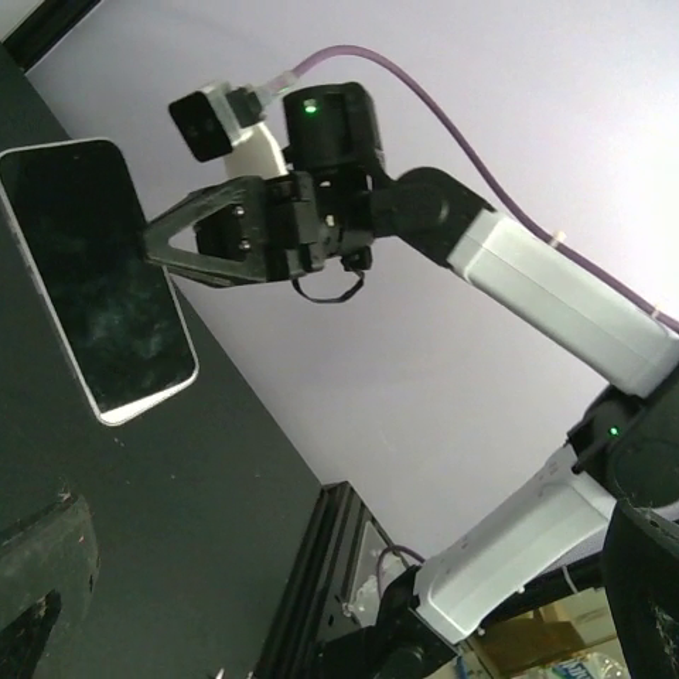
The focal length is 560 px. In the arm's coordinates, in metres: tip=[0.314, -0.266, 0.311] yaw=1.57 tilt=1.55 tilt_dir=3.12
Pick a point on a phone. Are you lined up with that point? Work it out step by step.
Phone: pixel (67, 194)
Spot straight below the gripper: left of the picture
Error right in the picture ≈ -0.098 m (measured parallel to the ground, though from here the point appears right of the landing spot)
Error up in the picture ≈ 0.210 m
Picture right, in the arm's axes = (cos(yaw), sin(yaw)) = (cos(1.57), sin(1.57)) = (0.001, 1.000)
Picture up, in the arm's axes = (-sin(yaw), cos(yaw)) = (-1.000, 0.001)
Move = error right · picture right + error up · picture up = -0.098 · (0.001, 1.000) + 0.210 · (-1.000, 0.001) = (-0.210, -0.098) m
New position = tip + move = (0.314, -0.266) + (-0.210, -0.098) = (0.104, -0.364) m
Distance to move = √((-0.210)² + (-0.098)²) = 0.232 m
Lined up (within 0.02 m)? 0.232 ≥ 0.02, so no
